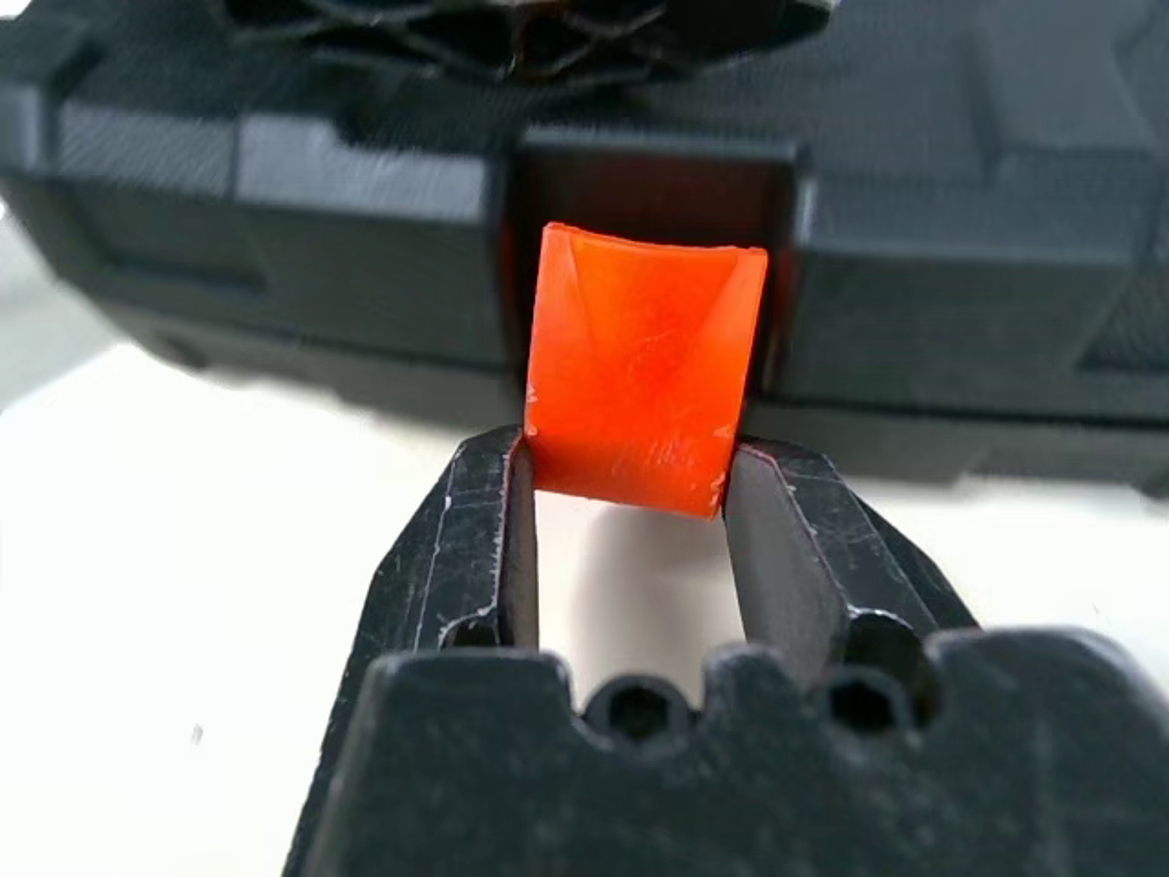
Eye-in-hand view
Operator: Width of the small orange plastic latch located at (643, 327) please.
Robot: 2.9 cm
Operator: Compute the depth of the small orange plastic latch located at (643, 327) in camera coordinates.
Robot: 9.6 cm
